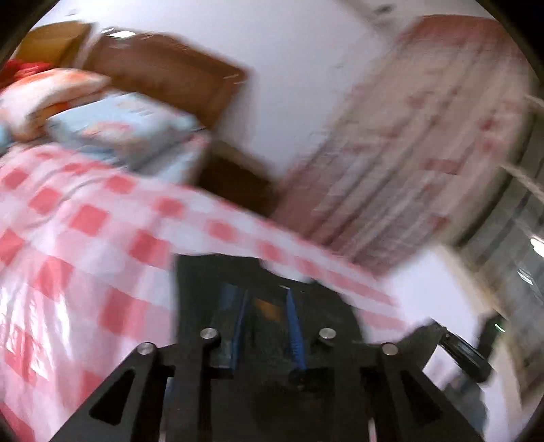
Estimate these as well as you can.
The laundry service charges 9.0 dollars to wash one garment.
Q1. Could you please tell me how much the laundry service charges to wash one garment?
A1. 9.0 dollars

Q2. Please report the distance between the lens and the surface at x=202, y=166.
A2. 1.342 m

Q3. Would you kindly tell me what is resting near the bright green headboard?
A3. The headboard is actually brown rather than bright green, and pillows are resting near it.

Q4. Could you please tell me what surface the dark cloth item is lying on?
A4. It is lying on a bed with a pink and white patterned cover.

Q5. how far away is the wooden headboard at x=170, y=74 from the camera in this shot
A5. 1.084 m

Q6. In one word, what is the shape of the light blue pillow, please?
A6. Rectangular

